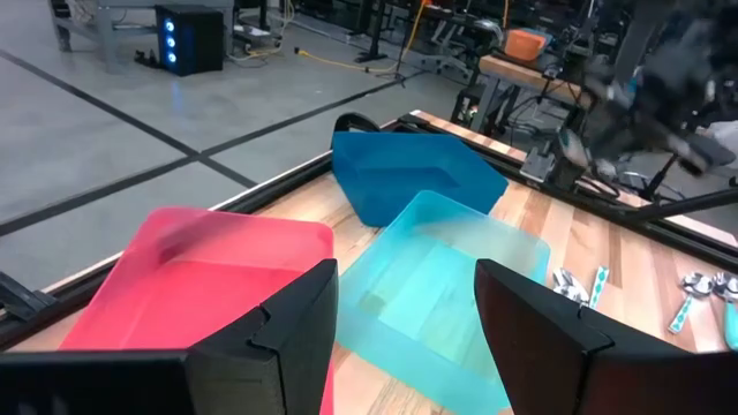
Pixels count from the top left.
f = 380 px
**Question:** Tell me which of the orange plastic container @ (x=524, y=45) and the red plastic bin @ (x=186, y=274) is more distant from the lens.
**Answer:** orange plastic container

